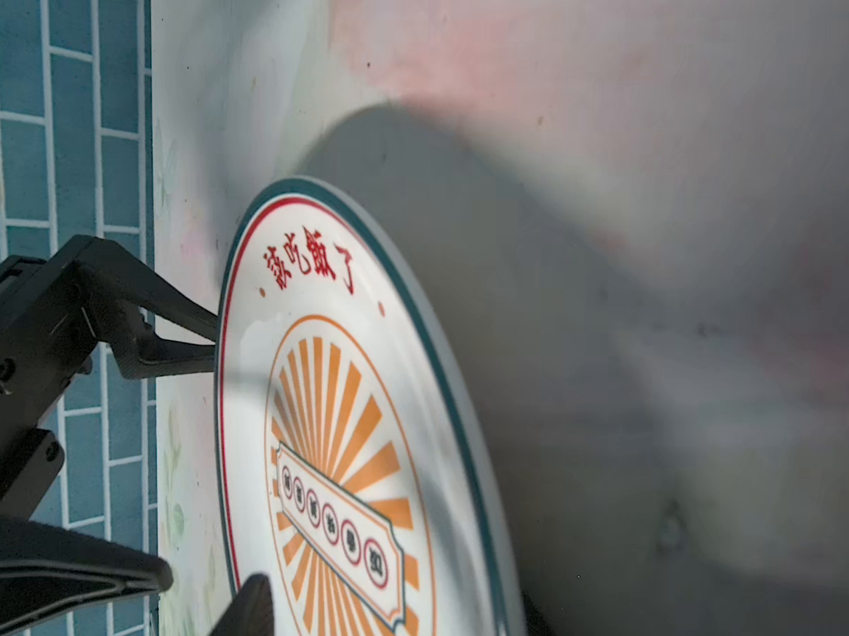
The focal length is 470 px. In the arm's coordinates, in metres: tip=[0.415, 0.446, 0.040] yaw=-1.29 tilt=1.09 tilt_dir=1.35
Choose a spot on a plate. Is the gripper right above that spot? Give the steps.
Plate: pixel (358, 487)
Spot straight below the gripper: (403, 577)
Gap right in the image: about -0.022 m
Gap up in the image: about 0.010 m
Image right, in the arm's axes = (cos(yaw), sin(yaw)) = (cos(-1.29), sin(-1.29)) = (0.277, -0.961)
Image up, in the arm's axes = (-sin(yaw), cos(yaw)) = (0.961, 0.277)
Move = gap right * image right + gap up * image up = -0.022 * (0.277, -0.961) + 0.010 * (0.961, 0.277) = (0.004, 0.024) m
New position = tip + move = (0.415, 0.446) + (0.004, 0.024) = (0.419, 0.470) m
Distance to move = sqrt(0.004^2 + 0.024^2) = 0.024 m
Lined up (within 0.02 m)? 0.024 >= 0.02, so no
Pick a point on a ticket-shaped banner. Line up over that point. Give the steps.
Ticket-shaped banner: pixel (340, 525)
Spot straight below the gripper: (403, 577)
Gap right in the image: about -0.032 m
Gap up in the image: about -0.002 m
Image right, in the arm's axes = (cos(yaw), sin(yaw)) = (cos(-1.29), sin(-1.29)) = (0.277, -0.961)
Image up, in the arm's axes = (-sin(yaw), cos(yaw)) = (0.961, 0.277)
Move = gap right * image right + gap up * image up = -0.032 * (0.277, -0.961) + (-0.002) * (0.961, 0.277) = (-0.011, 0.030) m
New position = tip + move = (0.415, 0.446) + (-0.011, 0.030) = (0.404, 0.476) m
Distance to move = sqrt((-0.011)^2 + 0.030^2) = 0.032 m
Already lined up (within 0.02 m)? 0.032 >= 0.02, so no
